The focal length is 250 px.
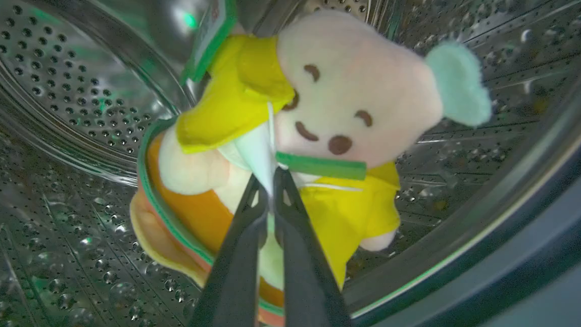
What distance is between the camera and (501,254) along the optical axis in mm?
135

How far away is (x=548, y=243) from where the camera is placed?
0.121 m

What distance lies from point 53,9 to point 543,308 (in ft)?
1.447

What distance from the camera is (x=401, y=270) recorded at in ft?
0.563

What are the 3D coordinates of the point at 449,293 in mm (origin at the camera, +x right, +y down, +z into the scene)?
(92, 76, 146)

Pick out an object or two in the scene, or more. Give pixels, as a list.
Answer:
- plush toy (353, 84)

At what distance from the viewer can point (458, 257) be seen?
148 mm

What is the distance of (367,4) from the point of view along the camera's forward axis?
1.053ft

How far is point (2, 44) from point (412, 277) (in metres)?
0.416

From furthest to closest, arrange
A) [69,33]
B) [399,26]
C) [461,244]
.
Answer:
[399,26]
[69,33]
[461,244]

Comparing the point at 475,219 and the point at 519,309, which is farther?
the point at 475,219

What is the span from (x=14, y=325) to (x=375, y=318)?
0.210 m

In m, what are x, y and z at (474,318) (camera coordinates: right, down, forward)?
(0.099, 0.083, 0.135)

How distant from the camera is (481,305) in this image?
13.5cm

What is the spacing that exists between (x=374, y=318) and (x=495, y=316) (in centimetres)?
6.5

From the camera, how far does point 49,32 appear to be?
233 millimetres

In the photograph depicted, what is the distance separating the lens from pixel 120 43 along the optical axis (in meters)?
0.272

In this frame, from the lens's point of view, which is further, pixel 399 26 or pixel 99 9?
pixel 399 26
